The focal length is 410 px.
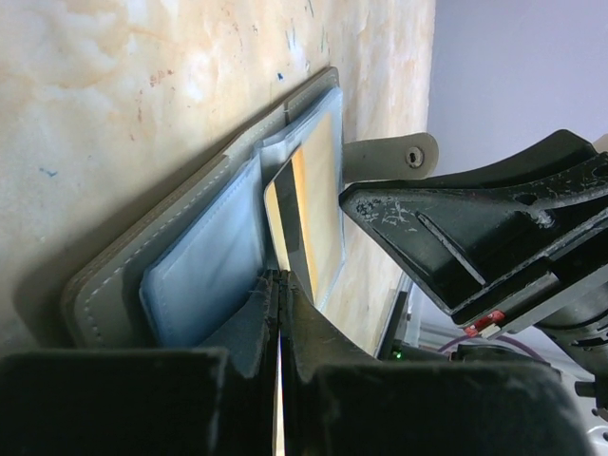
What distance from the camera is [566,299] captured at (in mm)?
195

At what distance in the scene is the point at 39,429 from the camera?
28 mm

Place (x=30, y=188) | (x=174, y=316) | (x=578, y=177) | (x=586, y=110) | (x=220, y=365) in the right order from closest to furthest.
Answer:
(x=220, y=365), (x=30, y=188), (x=174, y=316), (x=578, y=177), (x=586, y=110)

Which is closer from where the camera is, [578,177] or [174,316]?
[174,316]

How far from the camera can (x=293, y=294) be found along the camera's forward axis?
116 millimetres

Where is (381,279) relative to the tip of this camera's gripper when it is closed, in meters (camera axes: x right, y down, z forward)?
(0.080, 0.029, 0.239)

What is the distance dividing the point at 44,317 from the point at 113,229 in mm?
22

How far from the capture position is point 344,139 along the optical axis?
0.725 feet

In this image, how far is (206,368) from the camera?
0.03 meters

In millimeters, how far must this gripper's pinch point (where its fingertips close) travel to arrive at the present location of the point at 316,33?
103

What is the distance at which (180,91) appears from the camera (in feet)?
0.32

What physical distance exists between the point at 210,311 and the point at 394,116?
0.918 ft

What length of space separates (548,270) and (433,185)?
0.06 m

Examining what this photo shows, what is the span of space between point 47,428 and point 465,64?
62.2cm

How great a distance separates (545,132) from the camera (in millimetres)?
567

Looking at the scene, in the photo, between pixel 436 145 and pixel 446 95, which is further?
pixel 446 95

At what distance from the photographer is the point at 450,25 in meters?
0.54

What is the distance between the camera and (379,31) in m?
0.26

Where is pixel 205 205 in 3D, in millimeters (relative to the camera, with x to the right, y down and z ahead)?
(-25, -6, 104)

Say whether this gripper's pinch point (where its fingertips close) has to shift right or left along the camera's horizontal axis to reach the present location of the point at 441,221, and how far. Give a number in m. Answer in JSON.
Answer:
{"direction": "right", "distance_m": 0.074}

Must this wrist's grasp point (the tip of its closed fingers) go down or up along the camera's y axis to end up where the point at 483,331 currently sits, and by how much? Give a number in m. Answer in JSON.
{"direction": "down", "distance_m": 0.031}

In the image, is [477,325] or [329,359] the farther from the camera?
[477,325]

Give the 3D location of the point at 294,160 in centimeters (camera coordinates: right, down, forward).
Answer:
(-0.3, -2.3, 13.9)

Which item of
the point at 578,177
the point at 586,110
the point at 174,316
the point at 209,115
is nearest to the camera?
the point at 174,316

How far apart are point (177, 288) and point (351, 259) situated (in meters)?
0.20

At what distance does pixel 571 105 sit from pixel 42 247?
629 mm

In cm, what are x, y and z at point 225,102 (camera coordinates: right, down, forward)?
(-2.3, -3.6, 11.7)
